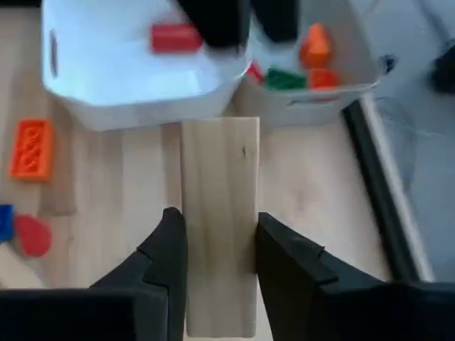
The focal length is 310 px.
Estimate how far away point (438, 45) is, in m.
1.617
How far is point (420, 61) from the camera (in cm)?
157.0
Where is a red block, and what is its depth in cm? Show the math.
Position in the image: (174, 37)
Edges: (176, 23), (176, 53)
Apparent span = 53 − 23 = 30 px
True span ≈ 3.5 cm
Depth = focal length × true span ÷ apparent span = 310 × 3.5 ÷ 30 = 36.2 cm
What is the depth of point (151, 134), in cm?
35.3
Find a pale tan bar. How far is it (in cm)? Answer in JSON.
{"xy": [218, 193], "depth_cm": 9.8}
